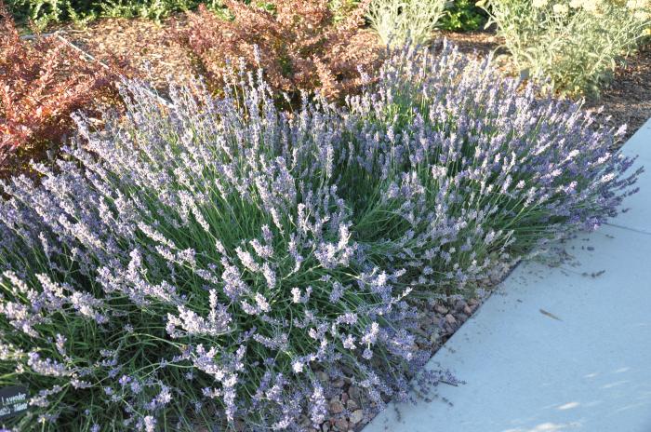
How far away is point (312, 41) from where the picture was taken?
3.77 metres

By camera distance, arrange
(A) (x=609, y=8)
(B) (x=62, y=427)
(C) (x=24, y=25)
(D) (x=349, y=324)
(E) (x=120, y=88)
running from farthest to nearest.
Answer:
(C) (x=24, y=25), (A) (x=609, y=8), (E) (x=120, y=88), (D) (x=349, y=324), (B) (x=62, y=427)

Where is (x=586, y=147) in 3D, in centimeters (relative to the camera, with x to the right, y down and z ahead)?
(153, -40, 338)

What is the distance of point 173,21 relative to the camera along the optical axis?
4297mm

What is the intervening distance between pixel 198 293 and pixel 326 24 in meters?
2.41

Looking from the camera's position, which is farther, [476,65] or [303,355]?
[476,65]

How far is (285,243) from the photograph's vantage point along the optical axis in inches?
96.4

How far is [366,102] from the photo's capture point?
332 centimetres

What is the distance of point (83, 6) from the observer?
6.52 m

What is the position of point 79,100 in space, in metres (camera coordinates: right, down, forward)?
(-1.38, -0.65, 3.24)

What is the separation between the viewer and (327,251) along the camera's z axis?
87.6 inches

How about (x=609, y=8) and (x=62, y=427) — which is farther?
(x=609, y=8)

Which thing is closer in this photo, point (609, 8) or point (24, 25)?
point (609, 8)

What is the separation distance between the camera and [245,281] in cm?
234

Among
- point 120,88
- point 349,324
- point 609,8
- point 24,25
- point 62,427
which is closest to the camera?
point 62,427

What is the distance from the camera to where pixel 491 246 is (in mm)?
3027

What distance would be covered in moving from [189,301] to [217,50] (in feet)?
6.93

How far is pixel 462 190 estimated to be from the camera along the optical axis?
3.08 m

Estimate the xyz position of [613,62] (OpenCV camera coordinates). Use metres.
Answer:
(2.43, -1.29, 4.86)

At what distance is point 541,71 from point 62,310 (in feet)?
14.2

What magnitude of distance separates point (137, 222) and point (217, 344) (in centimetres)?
62

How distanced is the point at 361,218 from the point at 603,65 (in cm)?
325

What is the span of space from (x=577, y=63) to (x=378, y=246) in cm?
334
